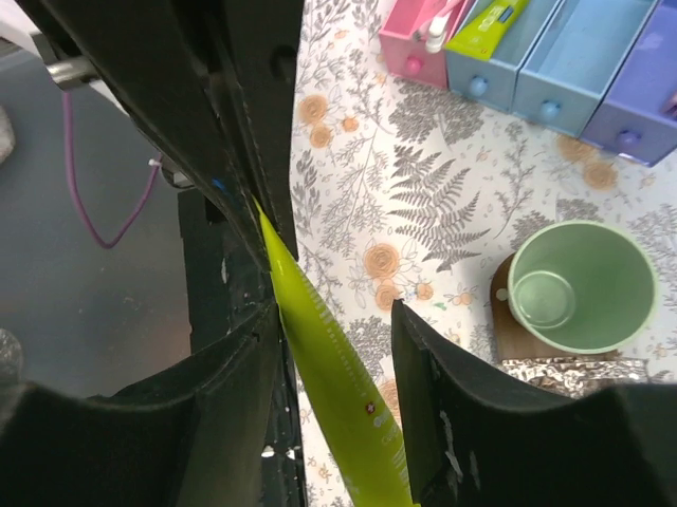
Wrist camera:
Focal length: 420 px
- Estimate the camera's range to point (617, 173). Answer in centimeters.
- about 41.4 cm
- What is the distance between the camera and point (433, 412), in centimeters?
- about 7.9 cm
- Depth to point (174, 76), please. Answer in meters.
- about 0.096 m
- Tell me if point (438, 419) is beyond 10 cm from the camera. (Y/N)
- N
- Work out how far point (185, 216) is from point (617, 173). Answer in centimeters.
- about 50.1 cm
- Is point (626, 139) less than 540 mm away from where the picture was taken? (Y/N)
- Y
